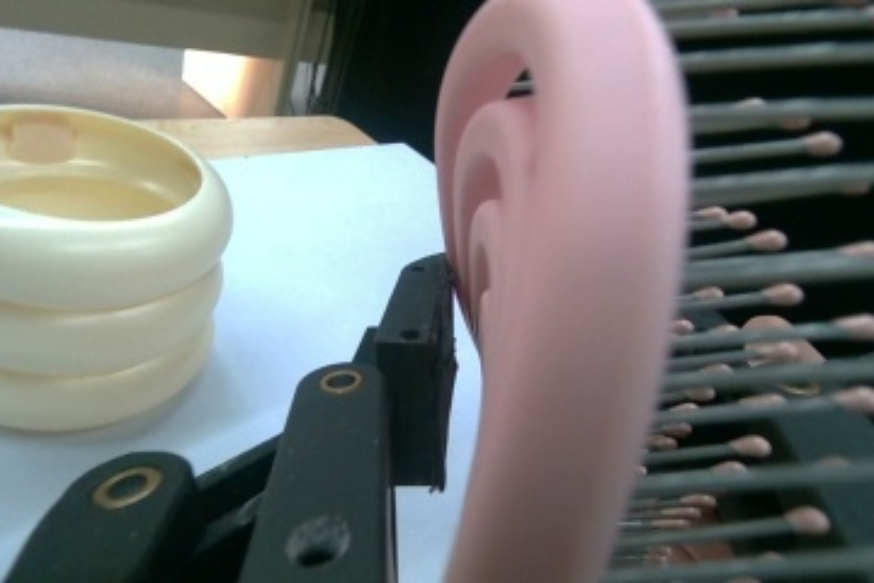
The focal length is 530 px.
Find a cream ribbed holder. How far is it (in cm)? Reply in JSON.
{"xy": [142, 246], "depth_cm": 17.9}
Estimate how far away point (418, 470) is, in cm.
8.5
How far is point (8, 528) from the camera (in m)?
0.182
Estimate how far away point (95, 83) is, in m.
1.737
